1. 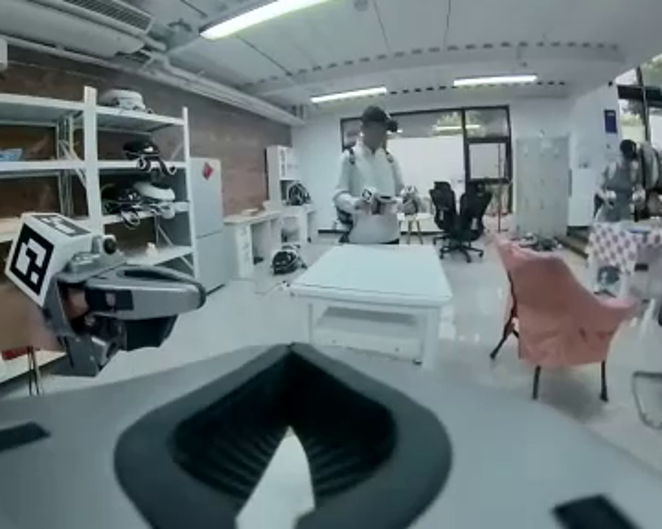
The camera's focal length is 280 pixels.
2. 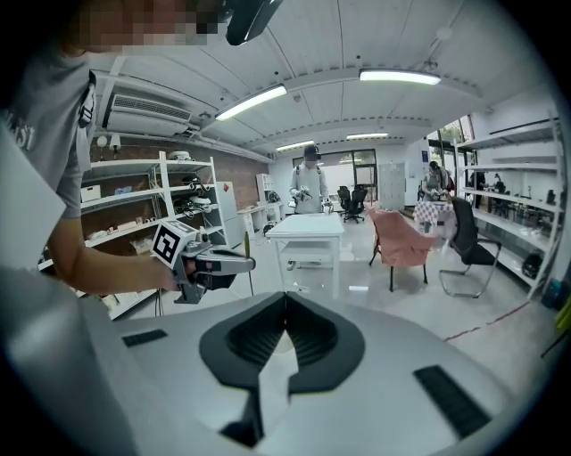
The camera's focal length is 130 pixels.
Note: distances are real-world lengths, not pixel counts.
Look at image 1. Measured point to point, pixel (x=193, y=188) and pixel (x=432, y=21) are 3.05 m apart.
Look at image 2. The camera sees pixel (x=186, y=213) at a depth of 1.79 m.
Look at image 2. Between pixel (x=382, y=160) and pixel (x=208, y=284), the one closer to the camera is pixel (x=208, y=284).
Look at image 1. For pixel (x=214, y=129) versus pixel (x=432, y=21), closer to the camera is pixel (x=432, y=21).
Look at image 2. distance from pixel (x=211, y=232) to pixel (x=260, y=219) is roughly 1.89 m
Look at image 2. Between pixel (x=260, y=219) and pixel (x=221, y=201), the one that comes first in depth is pixel (x=221, y=201).
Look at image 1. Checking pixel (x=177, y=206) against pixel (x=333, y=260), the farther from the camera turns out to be pixel (x=177, y=206).
